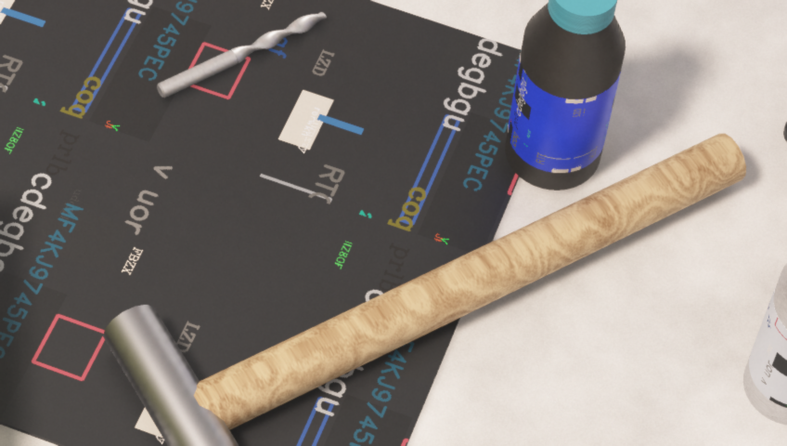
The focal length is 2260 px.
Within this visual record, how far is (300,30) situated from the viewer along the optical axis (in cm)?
112.6

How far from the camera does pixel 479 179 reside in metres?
1.09

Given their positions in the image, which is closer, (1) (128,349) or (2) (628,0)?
(1) (128,349)

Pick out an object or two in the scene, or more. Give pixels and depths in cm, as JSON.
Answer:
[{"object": "bottle", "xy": [564, 92], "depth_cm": 102.3}]

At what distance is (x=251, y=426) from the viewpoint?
1009 mm

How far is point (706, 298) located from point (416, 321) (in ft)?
0.47

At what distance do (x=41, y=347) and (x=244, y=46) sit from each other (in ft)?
0.62

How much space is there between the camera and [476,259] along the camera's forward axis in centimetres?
103.4

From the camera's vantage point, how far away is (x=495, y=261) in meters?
1.03

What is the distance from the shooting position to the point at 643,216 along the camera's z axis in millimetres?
1060

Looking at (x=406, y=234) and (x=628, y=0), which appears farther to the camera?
(x=628, y=0)

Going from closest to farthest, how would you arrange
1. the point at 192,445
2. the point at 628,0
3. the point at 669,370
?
the point at 192,445
the point at 669,370
the point at 628,0

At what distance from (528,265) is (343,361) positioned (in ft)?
0.33

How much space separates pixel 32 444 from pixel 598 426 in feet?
0.83

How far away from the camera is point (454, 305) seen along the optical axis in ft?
3.37

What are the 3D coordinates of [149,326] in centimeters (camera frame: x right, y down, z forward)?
(-10.8, 4.6, 100.5)

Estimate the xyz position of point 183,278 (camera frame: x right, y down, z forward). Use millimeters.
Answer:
(-98, 26, 1049)

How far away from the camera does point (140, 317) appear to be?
39.62 inches
